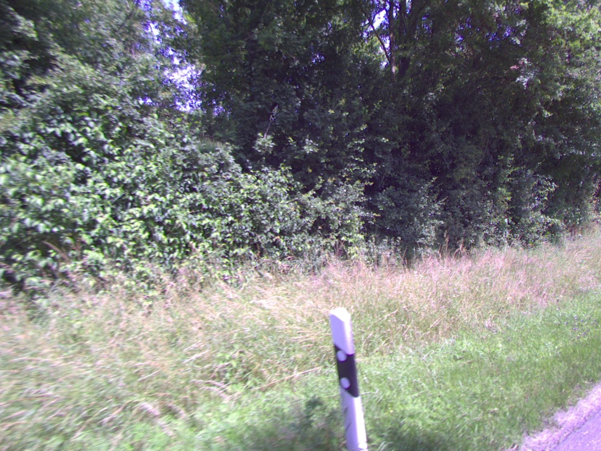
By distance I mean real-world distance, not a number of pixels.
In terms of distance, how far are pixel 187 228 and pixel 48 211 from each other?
5.62ft

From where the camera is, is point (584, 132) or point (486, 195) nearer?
point (486, 195)

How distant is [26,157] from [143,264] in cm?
189

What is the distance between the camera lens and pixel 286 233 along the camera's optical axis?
7442 millimetres

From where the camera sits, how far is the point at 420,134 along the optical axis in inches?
415

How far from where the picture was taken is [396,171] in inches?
376

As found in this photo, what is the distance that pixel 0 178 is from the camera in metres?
4.57

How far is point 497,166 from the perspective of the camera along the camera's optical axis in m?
12.4

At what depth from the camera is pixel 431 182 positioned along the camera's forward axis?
1024 cm

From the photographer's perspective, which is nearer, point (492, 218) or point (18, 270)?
point (18, 270)

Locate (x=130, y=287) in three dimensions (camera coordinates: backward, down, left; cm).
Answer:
(-530, 72, 206)

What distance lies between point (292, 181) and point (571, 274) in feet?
23.2

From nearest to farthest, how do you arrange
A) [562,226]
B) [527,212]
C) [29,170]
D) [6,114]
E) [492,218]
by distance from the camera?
[29,170]
[6,114]
[492,218]
[527,212]
[562,226]

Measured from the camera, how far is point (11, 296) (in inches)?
195

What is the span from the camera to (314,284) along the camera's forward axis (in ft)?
22.9

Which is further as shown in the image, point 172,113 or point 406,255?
point 406,255

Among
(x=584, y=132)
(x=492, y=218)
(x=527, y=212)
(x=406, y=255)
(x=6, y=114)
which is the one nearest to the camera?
(x=6, y=114)

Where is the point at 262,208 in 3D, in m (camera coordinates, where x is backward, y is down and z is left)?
(-6.96, -0.26, 0.61)

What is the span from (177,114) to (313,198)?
8.91ft

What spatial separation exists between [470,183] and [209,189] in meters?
8.59

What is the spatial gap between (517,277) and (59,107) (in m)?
8.40

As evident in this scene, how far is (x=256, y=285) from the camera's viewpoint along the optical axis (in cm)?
659

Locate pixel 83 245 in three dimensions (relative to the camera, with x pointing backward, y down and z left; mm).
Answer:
(-5336, 235, 2626)
